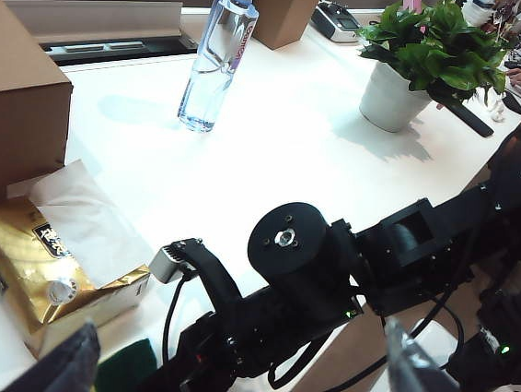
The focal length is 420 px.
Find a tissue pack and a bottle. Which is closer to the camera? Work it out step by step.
Tissue pack: pixel (44, 264), depth ~ 35.2 cm
Bottle: pixel (214, 55), depth ~ 58.6 cm
Depths: 35.2 < 58.6
Closer to the camera: tissue pack
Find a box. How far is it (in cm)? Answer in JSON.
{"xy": [17, 96], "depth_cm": 33.0}
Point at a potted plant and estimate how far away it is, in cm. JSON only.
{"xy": [422, 59], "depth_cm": 78.1}
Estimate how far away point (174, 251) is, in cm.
37.0
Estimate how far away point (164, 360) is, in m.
0.39
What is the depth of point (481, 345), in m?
0.48
